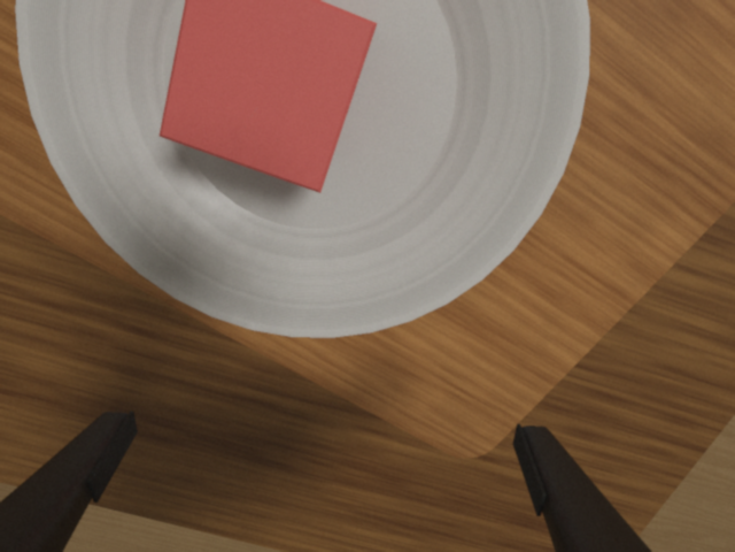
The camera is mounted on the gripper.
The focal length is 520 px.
Q1. For the log: distance between the cube located at <265, 83> and the plate located at <395, 183>? Use cm.
A1. 7.0 centimetres.

Q2. how far away is the plate located at <395, 183> from the camera in this shot
Use cm.
A2. 19.4 centimetres.

Q3. What's the camera's distance to the cube located at <265, 83>? Use cm.
A3. 13.7 centimetres.

Q4. How far does the camera sit from the surface at <555, 194>? Use cm.
A4. 20.0 centimetres.

